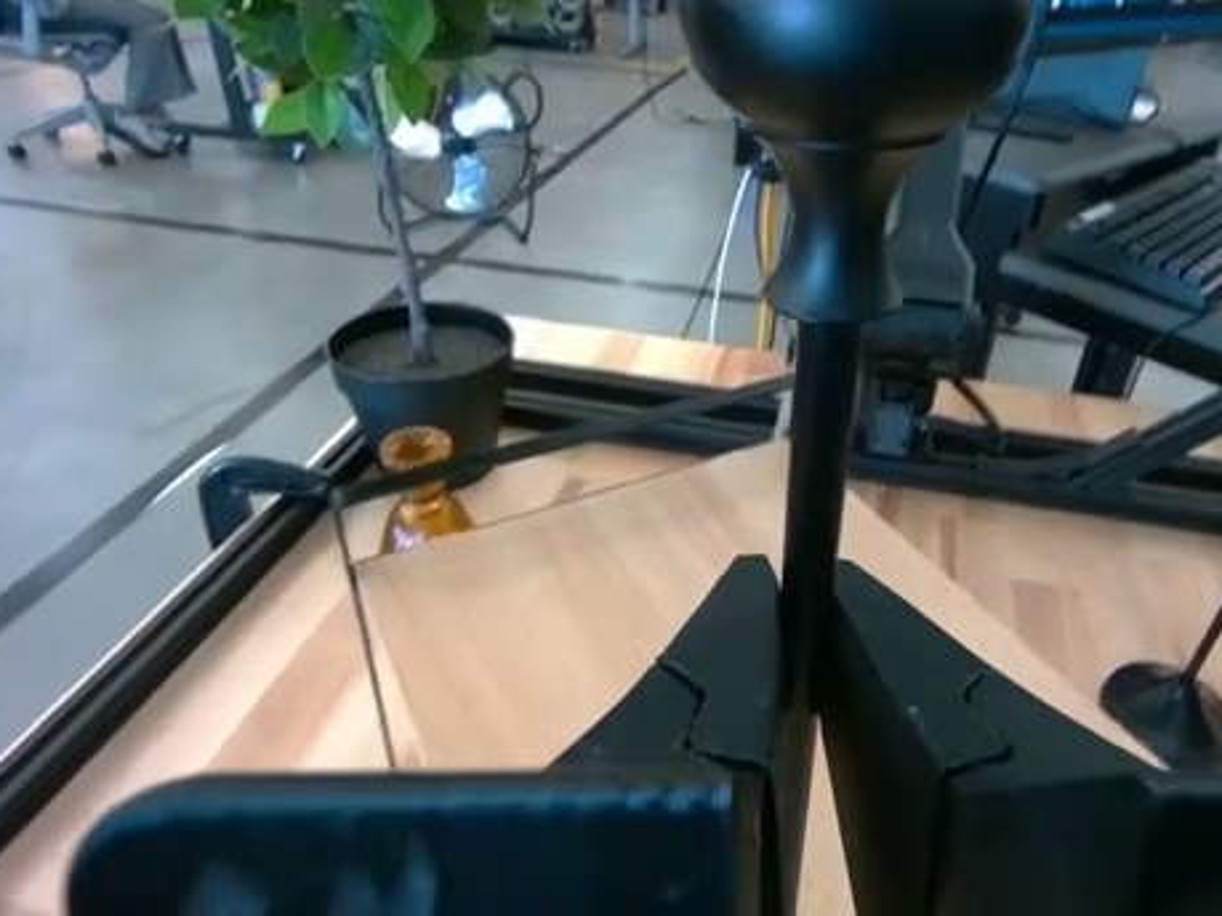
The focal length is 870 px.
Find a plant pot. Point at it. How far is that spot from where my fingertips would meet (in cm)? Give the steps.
Where the fingertips would meet: pixel (798, 595), depth ≈ 11.0 cm
Plant pot: pixel (448, 398), depth ≈ 53.9 cm
Ahead = object depth - fingertip depth = 53.9 - 11.0 = 42.9 cm
Right of the fingertips ≈ -17.9 cm
Down from the fingertips ≈ -4.8 cm
Straight-line distance = sqrt(ahead^2 + right^2 + down^2) = sqrt(42.9^2 + (-17.9)^2 + (-4.8)^2) = 46.7 cm
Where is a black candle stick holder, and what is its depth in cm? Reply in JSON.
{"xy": [1164, 704], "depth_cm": 45.8}
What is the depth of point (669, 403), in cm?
68.7
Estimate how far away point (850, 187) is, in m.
0.074
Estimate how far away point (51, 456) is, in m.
1.961
